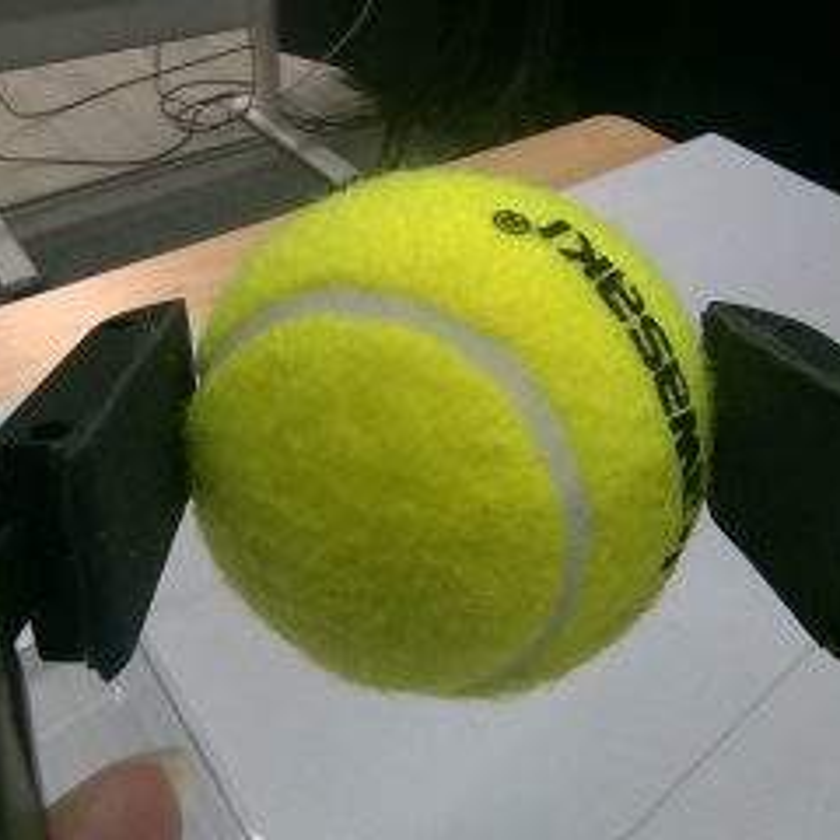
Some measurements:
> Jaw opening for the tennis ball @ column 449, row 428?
2.6 inches
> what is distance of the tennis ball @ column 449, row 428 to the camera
3.2 inches
